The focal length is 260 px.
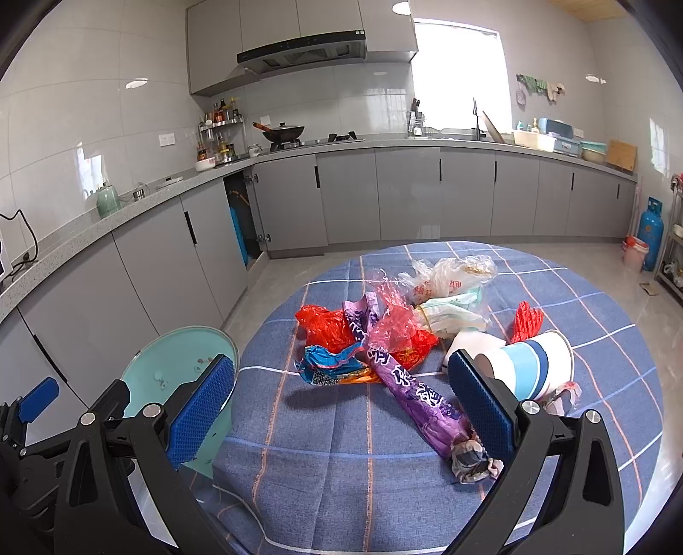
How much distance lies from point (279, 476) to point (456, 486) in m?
0.145

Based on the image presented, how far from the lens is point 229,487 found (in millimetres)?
160

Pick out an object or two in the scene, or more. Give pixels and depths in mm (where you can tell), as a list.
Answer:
- blue snack wrapper [329, 367]: 211 mm
- paper cup [534, 367]: 164 mm
- red plastic bag [329, 329]: 276 mm
- clear bag [448, 278]
- blue gas cylinder [651, 231]
- blue checked tablecloth [555, 299]: 316 mm

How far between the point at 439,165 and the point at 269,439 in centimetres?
177.9

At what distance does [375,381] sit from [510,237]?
2.065 meters

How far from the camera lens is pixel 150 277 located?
752mm

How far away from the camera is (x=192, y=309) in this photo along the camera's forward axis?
3.282 ft

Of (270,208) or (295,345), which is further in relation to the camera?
(270,208)

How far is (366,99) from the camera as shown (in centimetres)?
181.8

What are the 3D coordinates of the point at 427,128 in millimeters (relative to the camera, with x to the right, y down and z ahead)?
(769, -1304, 1904)

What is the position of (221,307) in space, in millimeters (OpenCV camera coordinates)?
(-593, 138, 1256)

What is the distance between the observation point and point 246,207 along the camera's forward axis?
1.813m

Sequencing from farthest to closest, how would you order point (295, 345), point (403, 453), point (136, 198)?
point (136, 198) → point (295, 345) → point (403, 453)

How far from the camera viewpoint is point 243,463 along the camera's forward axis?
17.8 centimetres

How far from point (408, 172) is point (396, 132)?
652mm

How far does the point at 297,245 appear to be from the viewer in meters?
1.931

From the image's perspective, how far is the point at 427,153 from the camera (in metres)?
1.512

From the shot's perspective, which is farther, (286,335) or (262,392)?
(286,335)
